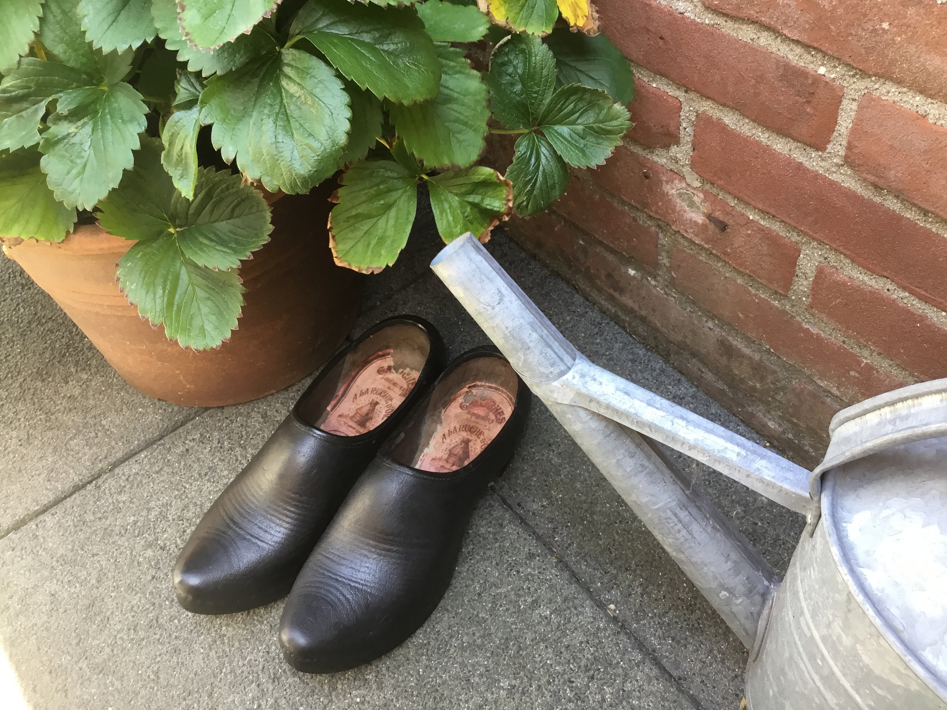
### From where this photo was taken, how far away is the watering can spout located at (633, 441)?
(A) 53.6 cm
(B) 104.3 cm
A

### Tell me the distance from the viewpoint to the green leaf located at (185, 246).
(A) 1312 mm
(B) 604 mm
B

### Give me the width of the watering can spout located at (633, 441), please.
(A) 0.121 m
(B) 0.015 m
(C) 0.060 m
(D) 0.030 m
C

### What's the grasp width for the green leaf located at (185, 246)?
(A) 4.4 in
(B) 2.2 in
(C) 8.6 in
A

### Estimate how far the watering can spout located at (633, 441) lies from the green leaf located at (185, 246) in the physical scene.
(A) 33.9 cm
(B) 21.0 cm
A

